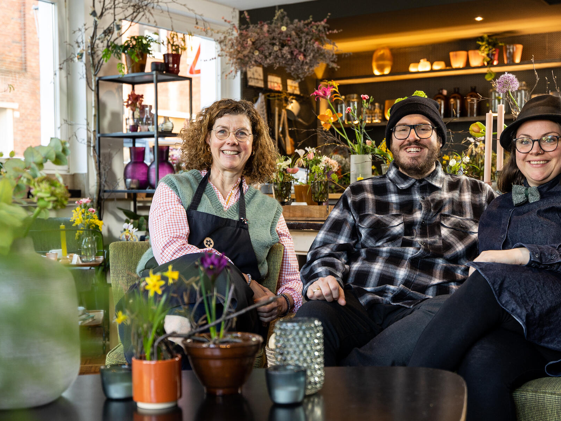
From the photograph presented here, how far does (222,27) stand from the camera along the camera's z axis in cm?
581

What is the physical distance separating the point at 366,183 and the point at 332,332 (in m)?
0.65

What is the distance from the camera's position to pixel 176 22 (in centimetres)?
538

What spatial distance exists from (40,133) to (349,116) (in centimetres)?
240

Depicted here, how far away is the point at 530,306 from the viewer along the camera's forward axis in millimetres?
1566

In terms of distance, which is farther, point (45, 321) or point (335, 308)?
point (335, 308)

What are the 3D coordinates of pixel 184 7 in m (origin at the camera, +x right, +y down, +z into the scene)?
(-0.76, -1.61, 5.35)

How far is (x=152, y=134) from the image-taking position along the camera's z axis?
14.5 feet

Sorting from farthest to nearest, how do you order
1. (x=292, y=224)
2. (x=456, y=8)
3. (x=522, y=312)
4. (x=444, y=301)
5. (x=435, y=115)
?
(x=456, y=8)
(x=292, y=224)
(x=435, y=115)
(x=444, y=301)
(x=522, y=312)

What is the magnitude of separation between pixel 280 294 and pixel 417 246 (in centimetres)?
46

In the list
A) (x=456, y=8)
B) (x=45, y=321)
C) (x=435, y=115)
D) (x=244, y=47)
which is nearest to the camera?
(x=45, y=321)

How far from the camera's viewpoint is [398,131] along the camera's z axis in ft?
7.40

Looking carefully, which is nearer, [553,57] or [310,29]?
[310,29]

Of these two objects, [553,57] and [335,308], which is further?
[553,57]

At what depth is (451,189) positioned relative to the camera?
7.29 ft

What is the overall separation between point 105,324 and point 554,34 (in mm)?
5881

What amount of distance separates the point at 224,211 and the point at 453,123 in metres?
4.84

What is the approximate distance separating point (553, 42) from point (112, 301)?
17.0 ft

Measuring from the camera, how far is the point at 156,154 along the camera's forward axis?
171 inches

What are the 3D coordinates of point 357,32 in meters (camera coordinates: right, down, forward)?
(0.70, -1.61, 6.03)

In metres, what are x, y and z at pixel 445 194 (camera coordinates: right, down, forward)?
(0.55, -0.05, 2.20)

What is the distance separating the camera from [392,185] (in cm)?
225

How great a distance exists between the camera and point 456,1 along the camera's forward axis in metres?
4.95
